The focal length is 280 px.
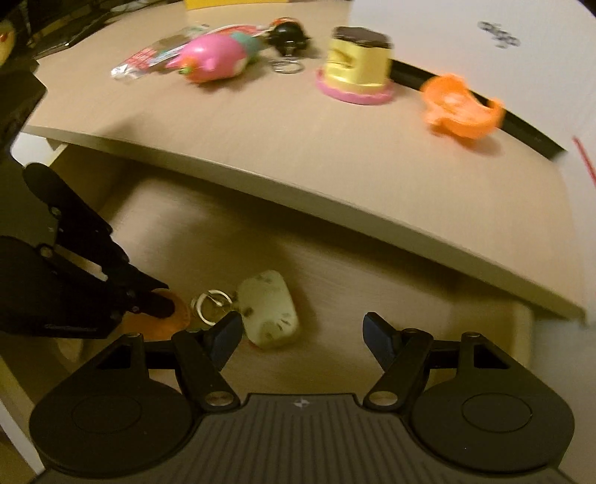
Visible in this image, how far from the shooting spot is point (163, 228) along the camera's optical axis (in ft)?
0.796

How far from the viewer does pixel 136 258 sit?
0.225 m

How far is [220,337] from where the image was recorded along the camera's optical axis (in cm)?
9.8

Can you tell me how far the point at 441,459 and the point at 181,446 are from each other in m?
0.049

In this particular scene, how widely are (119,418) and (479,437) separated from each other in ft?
0.247

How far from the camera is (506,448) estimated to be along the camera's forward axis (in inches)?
1.31

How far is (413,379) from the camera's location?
0.064 meters

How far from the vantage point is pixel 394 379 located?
6.5cm

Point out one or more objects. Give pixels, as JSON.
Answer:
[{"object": "black keychain", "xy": [288, 35]}, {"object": "snack packet", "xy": [149, 57]}, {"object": "orange toy", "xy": [460, 108]}, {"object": "pink toy", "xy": [214, 57]}, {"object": "white case charm", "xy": [268, 309]}]

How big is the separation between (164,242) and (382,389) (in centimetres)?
23.6

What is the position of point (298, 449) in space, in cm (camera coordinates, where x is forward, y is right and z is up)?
(4.2, -0.1, -3.6)

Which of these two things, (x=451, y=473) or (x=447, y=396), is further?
(x=447, y=396)

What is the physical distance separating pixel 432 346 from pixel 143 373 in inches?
3.53

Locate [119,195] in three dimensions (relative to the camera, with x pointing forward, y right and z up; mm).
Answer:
(254, -205, 69)

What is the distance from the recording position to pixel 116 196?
25.2 centimetres

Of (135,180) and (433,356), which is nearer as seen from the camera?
(433,356)

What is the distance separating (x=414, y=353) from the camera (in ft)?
0.255
